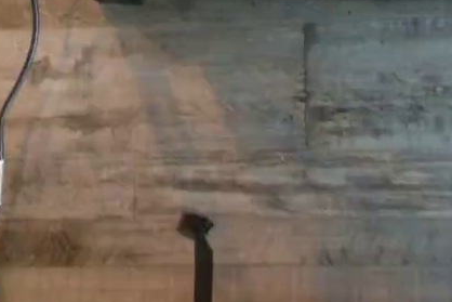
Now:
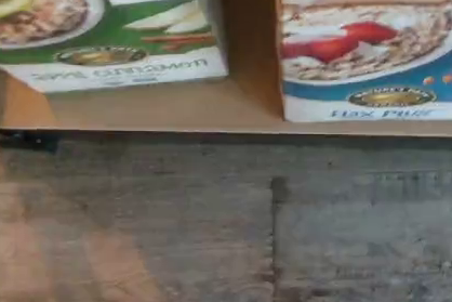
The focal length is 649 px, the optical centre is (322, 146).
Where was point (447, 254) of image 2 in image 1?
[439, 82]
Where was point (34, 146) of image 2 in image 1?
[127, 0]
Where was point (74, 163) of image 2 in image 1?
[156, 14]
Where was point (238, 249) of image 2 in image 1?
[278, 77]
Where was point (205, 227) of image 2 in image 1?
[254, 61]
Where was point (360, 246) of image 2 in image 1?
[372, 75]
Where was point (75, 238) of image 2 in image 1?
[158, 69]
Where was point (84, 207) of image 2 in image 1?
[164, 46]
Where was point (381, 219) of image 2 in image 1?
[388, 54]
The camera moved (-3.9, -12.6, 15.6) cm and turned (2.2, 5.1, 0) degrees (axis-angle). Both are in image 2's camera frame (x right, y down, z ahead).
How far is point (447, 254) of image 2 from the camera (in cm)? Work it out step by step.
In image 1: (439, 82)
Lens distortion: small
With the camera's turn undone = (439, 82) rotated by (-2.2, -5.1, 0) degrees = (380, 108)
Parallax in y = 108 - 254 = -146 px
Pixels from centre = 108 - 146 = -38 px
Depth = (focal length * move down - pixels from centre * move ahead) / parallax = (649 * (-12.6) - (-38) * 15.6) / (-146) = (-8177.4 - (-592.8)) / (-146) = -7584.6 / (-146) = 51.9 cm
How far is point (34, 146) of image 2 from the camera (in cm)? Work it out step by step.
In image 1: (127, 0)
Lens distortion: small
With the camera's turn undone = (127, 0) rotated by (-2.2, -5.1, 0) degrees = (64, 22)
Parallax in y = 22 - 146 = -124 px
Pixels from centre = 22 - 146 = -124 px
Depth = (focal length * move down - pixels from centre * move ahead) / parallax = (649 * (-12.6) - (-124) * 15.6) / (-124) = (-8177.4 - (-1934.4)) / (-124) = -6243 / (-124) = 50.3 cm
